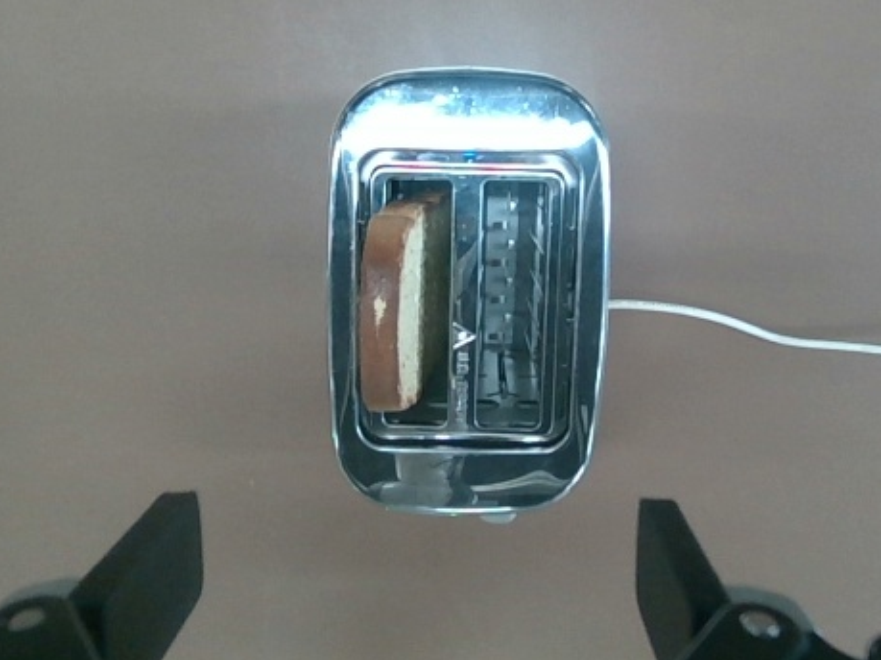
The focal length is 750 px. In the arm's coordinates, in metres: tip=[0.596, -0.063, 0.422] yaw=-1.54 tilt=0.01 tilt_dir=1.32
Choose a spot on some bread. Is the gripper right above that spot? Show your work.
Bread: at (400, 304)
Spot straight below the gripper: (456, 302)
Error right in the image ≈ -0.025 m
Error up in the image ≈ 0.010 m
Image right, in the arm's axes = (cos(yaw), sin(yaw)) = (cos(-1.54), sin(-1.54)) = (0.031, -1.000)
Image up, in the arm's axes = (-sin(yaw), cos(yaw)) = (1.000, 0.031)
Move = error right * image right + error up * image up = -0.025 * (0.031, -1.000) + 0.010 * (1.000, 0.031) = (0.009, 0.025) m
New position = tip + move = (0.596, -0.063) + (0.009, 0.025) = (0.605, -0.038) m
Distance to move = sqrt(0.009^2 + 0.025^2) = 0.027 m
Lined up (within 0.02 m)? 0.027 >= 0.02, so no
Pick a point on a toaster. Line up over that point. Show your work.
Toaster: at (473, 127)
Spot straight below the gripper: (456, 302)
Error right in the image ≈ 0.011 m
Error up in the image ≈ 0.095 m
Image right, in the arm's axes = (cos(yaw), sin(yaw)) = (cos(-1.54), sin(-1.54)) = (0.031, -1.000)
Image up, in the arm's axes = (-sin(yaw), cos(yaw)) = (1.000, 0.031)
Move = error right * image right + error up * image up = 0.011 * (0.031, -1.000) + 0.095 * (1.000, 0.031) = (0.095, -0.008) m
New position = tip + move = (0.596, -0.063) + (0.095, -0.008) = (0.691, -0.071) m
Distance to move = sqrt(0.095^2 + (-0.008)^2) = 0.095 m
Lined up already (within 0.02 m)? 0.095 >= 0.02, so no
